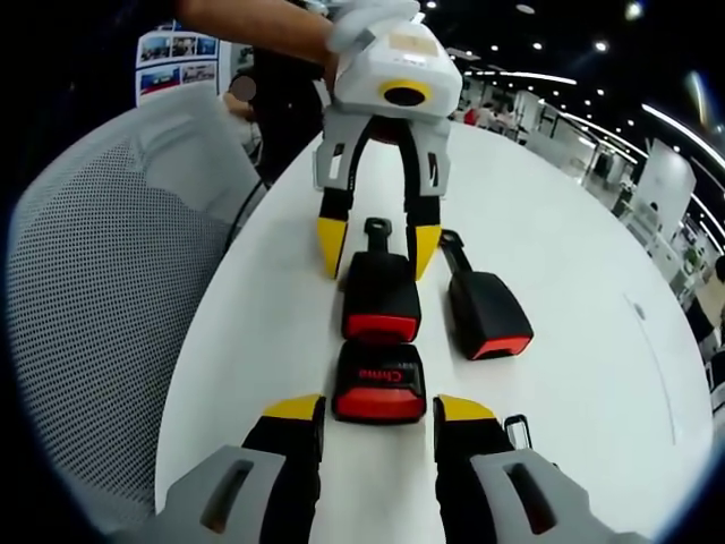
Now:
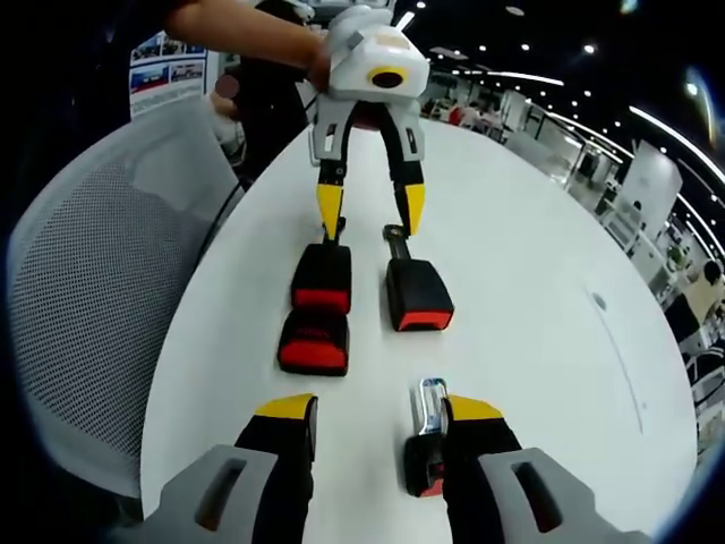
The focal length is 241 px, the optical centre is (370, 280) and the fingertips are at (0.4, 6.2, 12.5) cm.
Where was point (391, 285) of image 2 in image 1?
[460, 305]
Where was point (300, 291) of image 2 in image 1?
[354, 318]
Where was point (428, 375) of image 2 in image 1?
[509, 410]
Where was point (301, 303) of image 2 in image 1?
[356, 332]
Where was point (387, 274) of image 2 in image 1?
[452, 291]
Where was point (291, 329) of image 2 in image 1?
[351, 370]
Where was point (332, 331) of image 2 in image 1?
[405, 370]
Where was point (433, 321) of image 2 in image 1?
[510, 347]
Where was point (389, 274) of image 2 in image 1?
[454, 292]
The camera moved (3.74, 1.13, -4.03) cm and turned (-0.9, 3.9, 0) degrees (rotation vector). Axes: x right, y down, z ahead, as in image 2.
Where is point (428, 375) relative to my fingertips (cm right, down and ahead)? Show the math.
Same point in image 1: (509, 410)
Lens distortion: too large to triangulate
Estimated depth ≈ 18.0 cm
Right of the camera ≈ 4.7 cm
Down from the camera ≈ 7.6 cm
Offset = (right, down, depth) - fingertips = (4.7, 7.6, 18.0) - (0.4, 6.2, 12.5) = (4.3, 1.4, 5.5) cm
If I closed now, would that point be between the fingertips? no
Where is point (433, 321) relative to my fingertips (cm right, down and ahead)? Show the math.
Same point in image 1: (510, 347)
Lens distortion: too large to triangulate
Estimated depth ≈ 19.4 cm
Right of the camera ≈ 5.2 cm
Down from the camera ≈ 3.4 cm
Offset = (right, down, depth) - fingertips = (5.2, 3.4, 19.4) - (0.4, 6.2, 12.5) = (4.8, -2.8, 6.9) cm
If I closed now, would that point be between the fingertips? no
